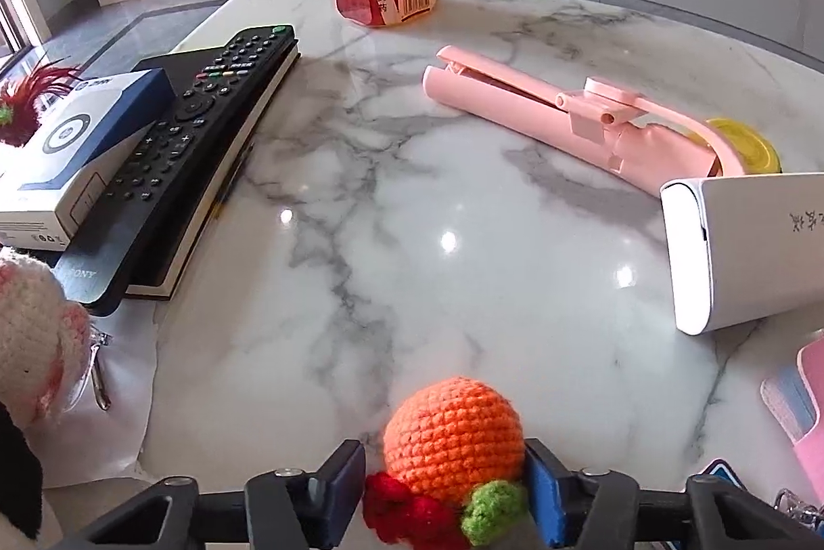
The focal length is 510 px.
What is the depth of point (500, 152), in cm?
24.4
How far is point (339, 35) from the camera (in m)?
0.315
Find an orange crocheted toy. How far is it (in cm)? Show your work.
Pixel: (447, 491)
Edge pixels: (385, 468), (522, 463)
Span in pixels = sqrt((522 - 385)**2 + (468 - 463)**2) = 137 px
Actual span ~ 3.7 cm
Depth = focal length * actual span / span in pixels = 510 * 3.7 / 137 = 13.8 cm
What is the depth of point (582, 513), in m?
0.102
